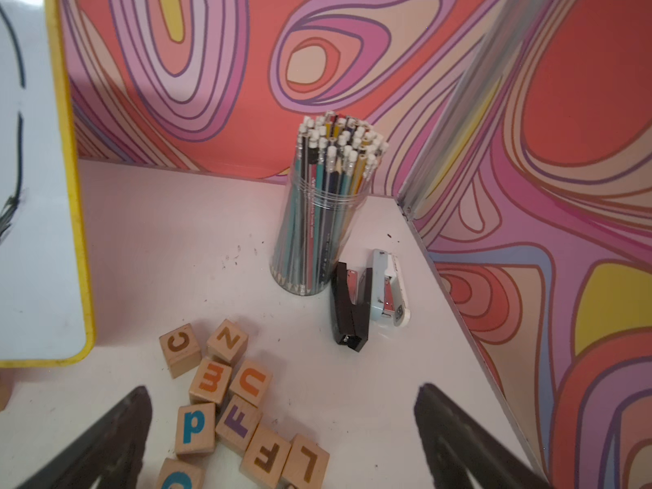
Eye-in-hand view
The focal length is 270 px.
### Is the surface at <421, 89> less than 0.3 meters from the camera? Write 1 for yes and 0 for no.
0

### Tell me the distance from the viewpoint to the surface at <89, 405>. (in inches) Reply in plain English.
From where the picture was taken, the surface at <89, 405> is about 8.3 inches away.

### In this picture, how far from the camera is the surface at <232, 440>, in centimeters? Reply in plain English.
The distance from the camera to the surface at <232, 440> is 20.9 centimeters.

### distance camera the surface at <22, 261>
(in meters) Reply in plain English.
The distance from the camera to the surface at <22, 261> is 0.159 meters.

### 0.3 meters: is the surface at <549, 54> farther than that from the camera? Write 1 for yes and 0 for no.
1

